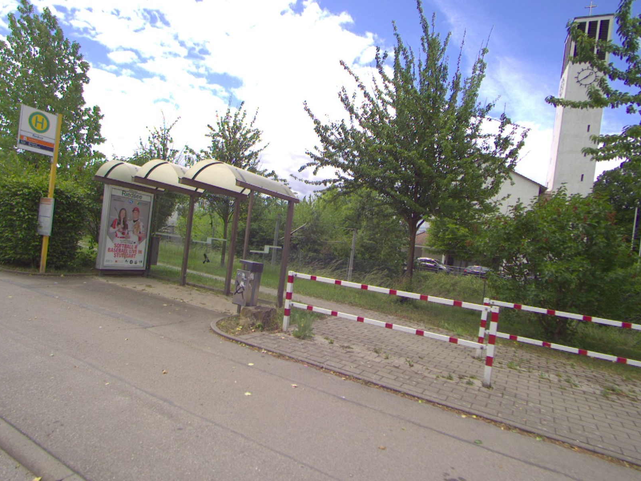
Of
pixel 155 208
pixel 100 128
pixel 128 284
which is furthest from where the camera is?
pixel 100 128

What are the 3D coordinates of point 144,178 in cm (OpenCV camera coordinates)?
(-387, -129, 851)

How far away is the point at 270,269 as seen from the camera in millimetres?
18181

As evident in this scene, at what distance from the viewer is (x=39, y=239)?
8.83 m

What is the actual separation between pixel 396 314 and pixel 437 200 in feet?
10.5

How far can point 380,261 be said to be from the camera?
1431 inches

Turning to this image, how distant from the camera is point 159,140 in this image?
879 inches

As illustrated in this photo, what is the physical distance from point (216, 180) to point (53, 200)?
3863 mm

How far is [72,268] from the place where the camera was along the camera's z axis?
9.49 meters

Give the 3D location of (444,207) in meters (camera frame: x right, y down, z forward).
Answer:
(3.15, -0.82, 10.32)

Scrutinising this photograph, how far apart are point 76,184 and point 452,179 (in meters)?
9.61

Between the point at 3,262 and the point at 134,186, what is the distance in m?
3.51

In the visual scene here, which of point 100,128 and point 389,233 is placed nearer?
point 100,128

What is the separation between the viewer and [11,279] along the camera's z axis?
7624 millimetres

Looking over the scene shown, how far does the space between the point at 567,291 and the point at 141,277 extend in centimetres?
1030

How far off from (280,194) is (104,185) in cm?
524

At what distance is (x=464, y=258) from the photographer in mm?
48955

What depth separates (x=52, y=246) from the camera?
9131 millimetres

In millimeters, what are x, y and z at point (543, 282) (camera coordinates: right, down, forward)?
(4335, 801, 7942)

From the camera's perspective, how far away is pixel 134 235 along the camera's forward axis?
10.1 meters

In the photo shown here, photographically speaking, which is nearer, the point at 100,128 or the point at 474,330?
the point at 474,330

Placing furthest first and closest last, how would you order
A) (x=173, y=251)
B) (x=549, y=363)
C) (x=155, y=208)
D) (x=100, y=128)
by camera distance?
1. (x=173, y=251)
2. (x=100, y=128)
3. (x=155, y=208)
4. (x=549, y=363)
